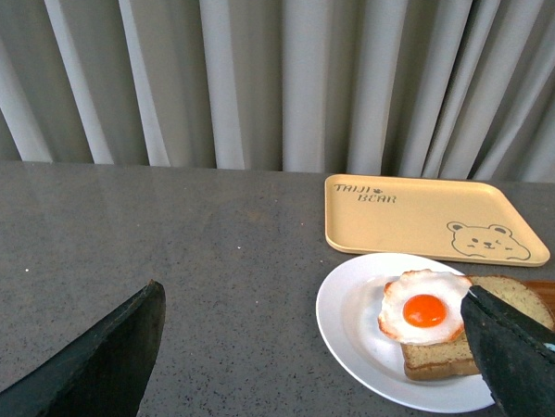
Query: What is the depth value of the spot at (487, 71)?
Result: approx. 58.9 centimetres
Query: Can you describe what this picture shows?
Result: Dark gripper fingers reach over a speckled grey surface with food on a white dish, a yellow tray with a bear drawing behind it, and a grey curtain at the back.
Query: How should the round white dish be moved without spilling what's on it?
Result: Keep it level and move slowly.
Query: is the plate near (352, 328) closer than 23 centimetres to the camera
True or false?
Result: false
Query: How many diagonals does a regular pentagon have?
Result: Five
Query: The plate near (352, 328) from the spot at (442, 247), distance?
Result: approx. 21.7 centimetres
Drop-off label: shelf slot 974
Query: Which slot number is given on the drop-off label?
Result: Slot 974
